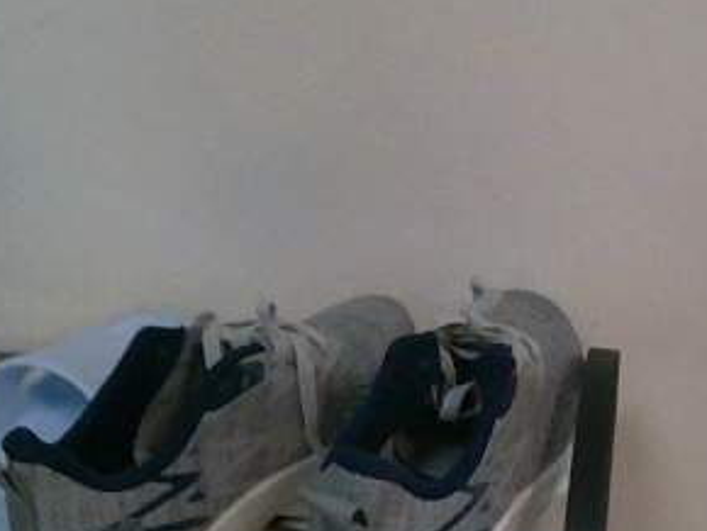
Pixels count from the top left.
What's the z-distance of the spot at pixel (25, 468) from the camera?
0.440 m

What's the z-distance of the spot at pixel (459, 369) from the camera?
0.480 m

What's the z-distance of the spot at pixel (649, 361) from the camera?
0.592 m

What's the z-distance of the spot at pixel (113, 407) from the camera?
0.460 m

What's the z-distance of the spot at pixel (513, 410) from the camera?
0.452 m

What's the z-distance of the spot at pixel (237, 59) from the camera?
0.585 m

